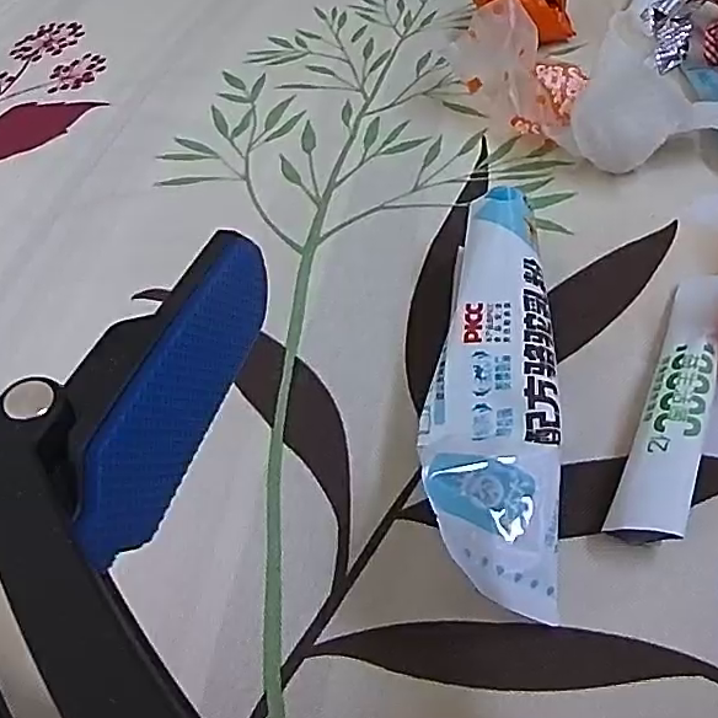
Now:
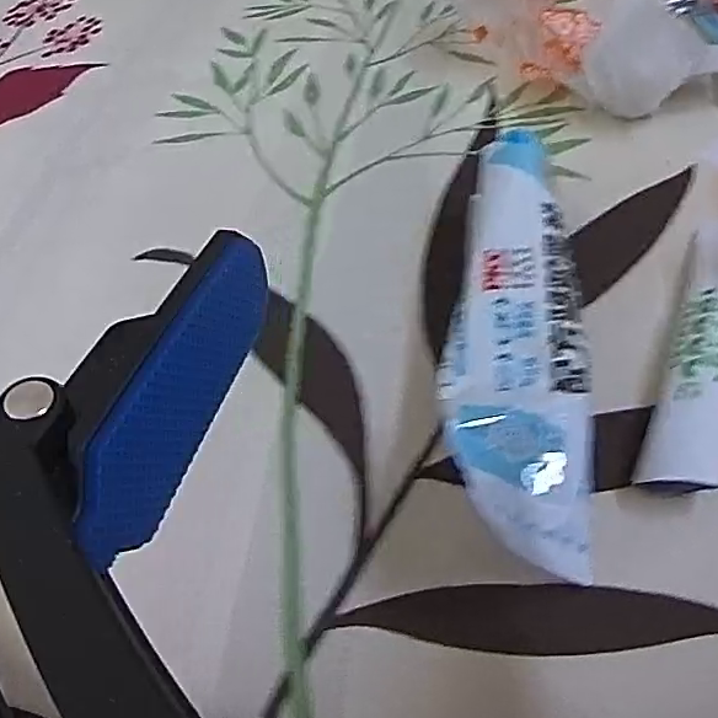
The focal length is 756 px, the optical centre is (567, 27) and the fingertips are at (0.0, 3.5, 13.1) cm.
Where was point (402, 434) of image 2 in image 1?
[383, 476]
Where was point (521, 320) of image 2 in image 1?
[499, 372]
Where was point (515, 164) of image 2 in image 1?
[499, 220]
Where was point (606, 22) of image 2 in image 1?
[594, 78]
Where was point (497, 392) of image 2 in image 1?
[472, 441]
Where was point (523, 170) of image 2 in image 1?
[505, 226]
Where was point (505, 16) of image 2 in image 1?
[497, 70]
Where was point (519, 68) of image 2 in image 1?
[509, 121]
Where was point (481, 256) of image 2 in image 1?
[464, 309]
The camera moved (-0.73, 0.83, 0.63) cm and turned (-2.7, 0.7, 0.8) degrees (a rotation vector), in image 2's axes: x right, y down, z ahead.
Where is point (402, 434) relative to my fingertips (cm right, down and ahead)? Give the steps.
Same point in image 1: (383, 476)
Lens distortion: too large to triangulate
Depth by eye ~ 17.1 cm
Right of the camera ~ -4.2 cm
Down from the camera ~ 10.5 cm
Offset = (right, down, depth) - fingertips = (-4.2, 10.5, 17.1) - (0.0, 3.5, 13.1) = (-4.2, 7.0, 4.0) cm
Is that point where the fingertips would close? no
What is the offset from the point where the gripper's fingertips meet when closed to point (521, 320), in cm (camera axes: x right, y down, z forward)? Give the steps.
Same point in image 1: (499, 372)
Lens distortion: too large to triangulate
Depth by eye ~ 17.9 cm
Right of the camera ~ -1.1 cm
Down from the camera ~ 7.3 cm
Offset = (right, down, depth) - fingertips = (-1.1, 7.3, 17.9) - (0.0, 3.5, 13.1) = (-1.1, 3.8, 4.8) cm
Is that point where the fingertips would close? no
